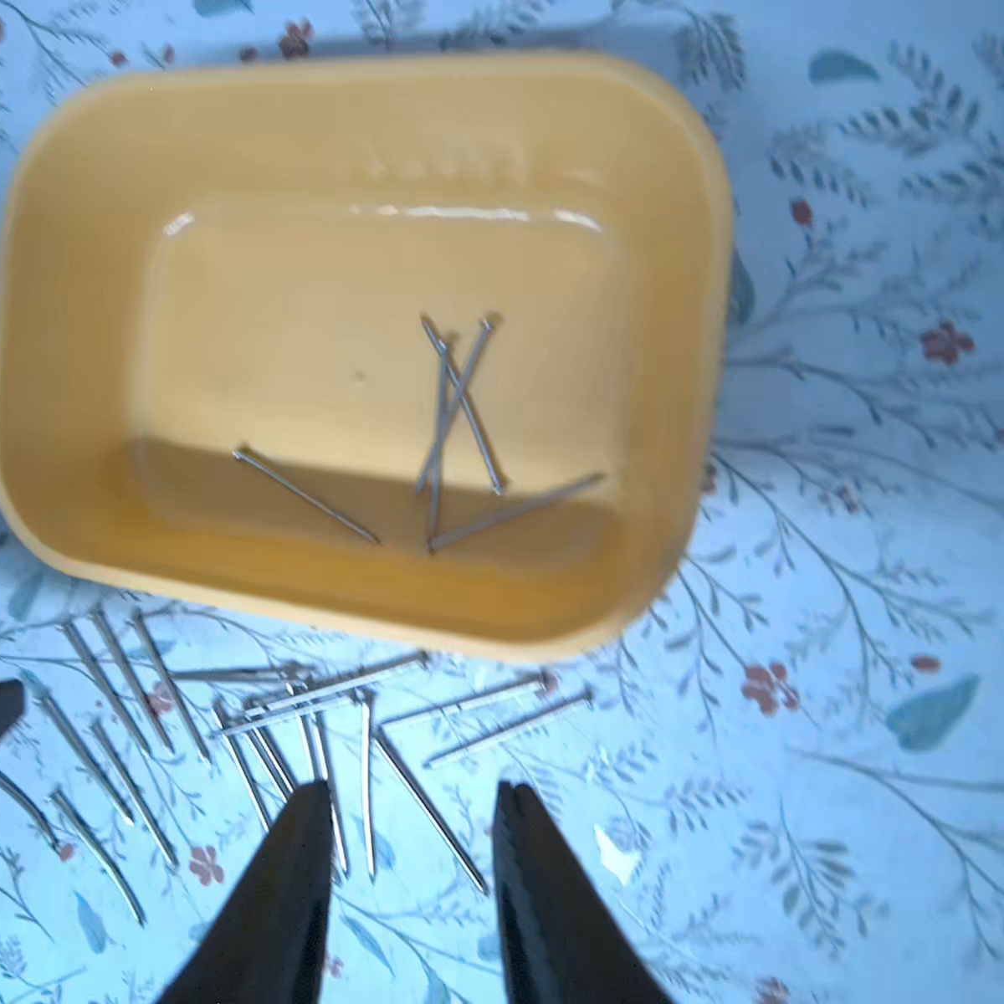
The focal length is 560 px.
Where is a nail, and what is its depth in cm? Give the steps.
Position in the image: (244, 454)
Opposite edges: (236, 448), (372, 543)
Apparent size = sqrt((372 - 236)^2 + (543 - 448)^2) = 166 px
Real size: about 7.4 cm
Depth = focal length * real size / apparent size = 560 * 7.4 / 166 = 25.0 cm
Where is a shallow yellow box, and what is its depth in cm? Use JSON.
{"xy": [250, 214], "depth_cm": 25.5}
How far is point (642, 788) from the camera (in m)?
0.218
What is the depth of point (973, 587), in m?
0.194
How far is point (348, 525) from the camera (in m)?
0.242
